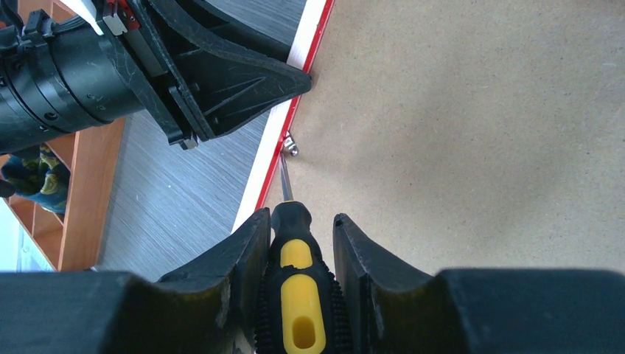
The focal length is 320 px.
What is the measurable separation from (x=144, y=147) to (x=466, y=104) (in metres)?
0.34

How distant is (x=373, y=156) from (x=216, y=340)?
17.7 centimetres

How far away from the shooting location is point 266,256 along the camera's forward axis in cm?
12.9

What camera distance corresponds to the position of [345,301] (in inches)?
4.14

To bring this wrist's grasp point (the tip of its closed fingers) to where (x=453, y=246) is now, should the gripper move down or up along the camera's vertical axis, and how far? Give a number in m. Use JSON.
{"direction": "down", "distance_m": 0.024}

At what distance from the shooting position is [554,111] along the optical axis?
16.6 cm

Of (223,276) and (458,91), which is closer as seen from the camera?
(223,276)

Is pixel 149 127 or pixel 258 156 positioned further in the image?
pixel 149 127

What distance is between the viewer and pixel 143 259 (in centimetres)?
40.8

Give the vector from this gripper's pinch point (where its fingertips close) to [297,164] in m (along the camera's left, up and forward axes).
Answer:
(0.006, 0.031, 0.105)

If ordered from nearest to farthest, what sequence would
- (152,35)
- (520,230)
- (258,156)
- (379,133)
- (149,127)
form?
(152,35) → (520,230) → (379,133) → (258,156) → (149,127)

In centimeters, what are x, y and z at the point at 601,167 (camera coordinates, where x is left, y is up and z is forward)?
(-14.8, 0.7, 15.9)

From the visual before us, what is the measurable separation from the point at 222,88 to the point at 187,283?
16.0 cm

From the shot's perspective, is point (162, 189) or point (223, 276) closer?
point (223, 276)

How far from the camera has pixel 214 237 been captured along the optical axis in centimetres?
33.2

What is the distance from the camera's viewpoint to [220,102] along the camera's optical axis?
20.3cm

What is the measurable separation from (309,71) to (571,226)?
18.8 cm

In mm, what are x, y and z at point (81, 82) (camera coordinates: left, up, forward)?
(123, 53, 170)

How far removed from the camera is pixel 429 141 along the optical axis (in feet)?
0.66

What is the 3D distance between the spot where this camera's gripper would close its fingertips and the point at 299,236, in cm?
2.5

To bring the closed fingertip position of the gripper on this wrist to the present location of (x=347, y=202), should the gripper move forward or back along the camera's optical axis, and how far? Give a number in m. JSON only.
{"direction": "forward", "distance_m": 0.086}

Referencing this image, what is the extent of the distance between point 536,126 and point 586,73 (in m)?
0.03

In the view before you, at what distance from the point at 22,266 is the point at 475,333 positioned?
85.8 centimetres

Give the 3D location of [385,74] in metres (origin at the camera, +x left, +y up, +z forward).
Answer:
(-0.051, 0.070, 0.209)

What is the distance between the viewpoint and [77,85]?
0.17 meters

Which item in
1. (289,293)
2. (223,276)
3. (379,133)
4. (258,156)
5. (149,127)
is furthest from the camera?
(149,127)

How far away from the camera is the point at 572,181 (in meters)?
0.17
